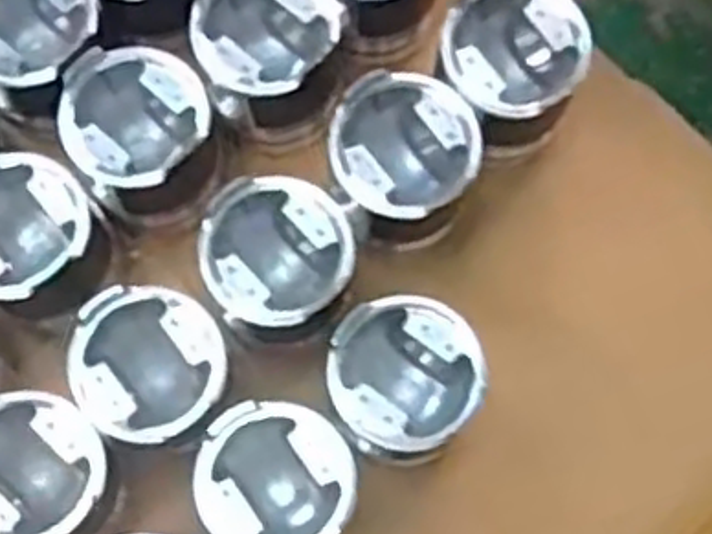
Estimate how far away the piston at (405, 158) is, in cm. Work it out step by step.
Edges: (404, 72), (404, 247)
Real span ≈ 12.1 cm
Span in pixels = 247 - 72 = 175 px
Focal length ≈ 1090 px
Depth = focal length × real span / span in pixels = 1090 × 12.1 / 175 = 75.4 cm
